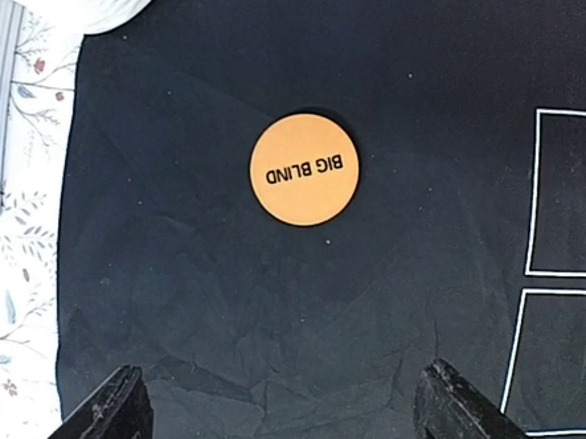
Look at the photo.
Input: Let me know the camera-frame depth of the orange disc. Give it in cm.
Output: 19.8 centimetres
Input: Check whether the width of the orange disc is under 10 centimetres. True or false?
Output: true
